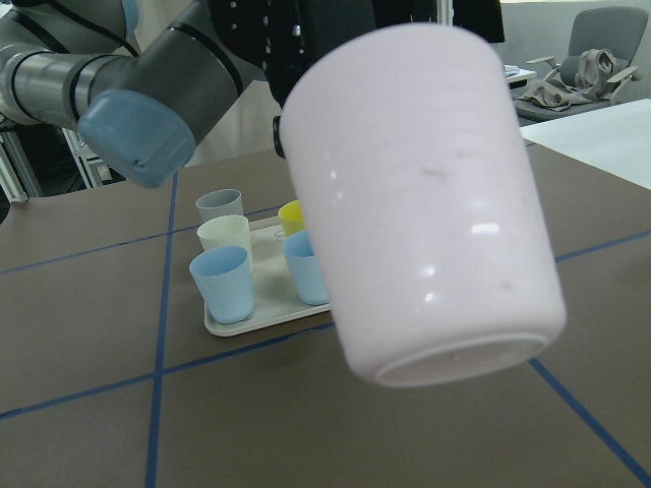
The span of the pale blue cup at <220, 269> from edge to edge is 66 millimeters.
